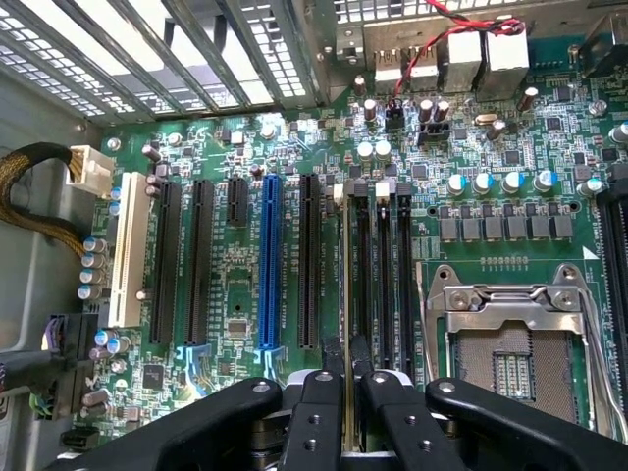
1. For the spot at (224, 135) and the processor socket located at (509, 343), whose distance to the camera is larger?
the spot at (224, 135)
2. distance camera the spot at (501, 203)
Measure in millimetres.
191 millimetres
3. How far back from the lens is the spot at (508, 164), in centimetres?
19.3 centimetres
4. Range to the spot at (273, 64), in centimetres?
18.0 centimetres
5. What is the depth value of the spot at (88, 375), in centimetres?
21.2 centimetres
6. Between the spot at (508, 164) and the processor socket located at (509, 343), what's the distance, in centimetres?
8.8 centimetres
